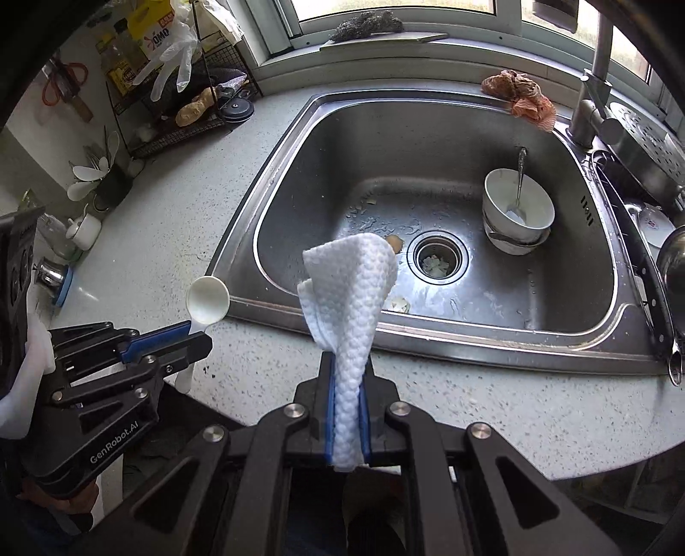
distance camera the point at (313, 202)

36.0 centimeters

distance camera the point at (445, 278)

40.1 centimeters

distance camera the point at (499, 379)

15.8 centimeters

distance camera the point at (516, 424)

14.1 centimeters

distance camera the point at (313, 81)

39.7 centimeters

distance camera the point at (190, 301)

13.9 centimeters

